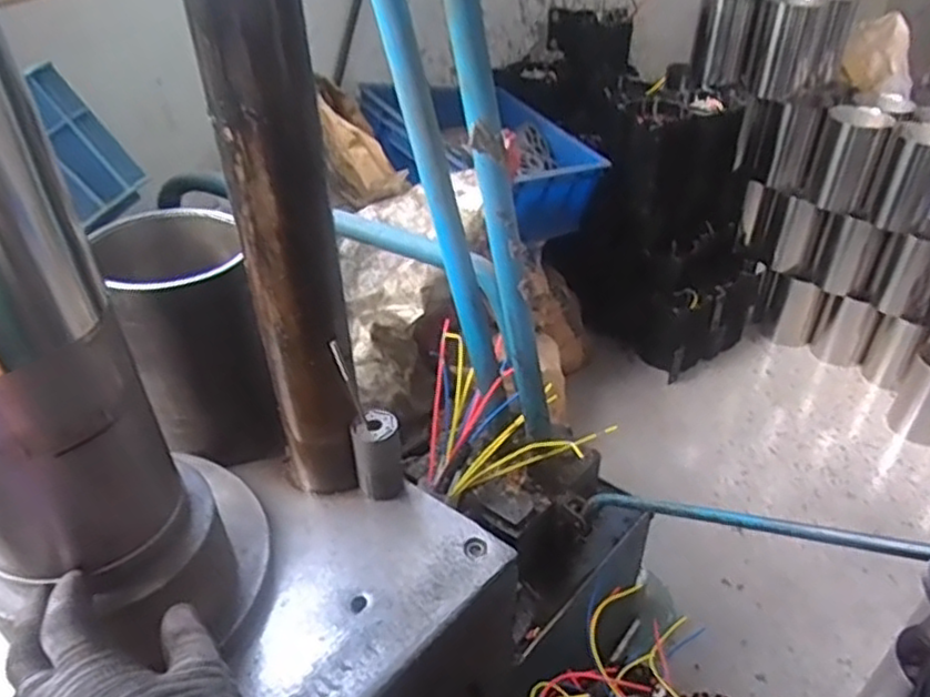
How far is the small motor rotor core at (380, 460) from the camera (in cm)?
61.9
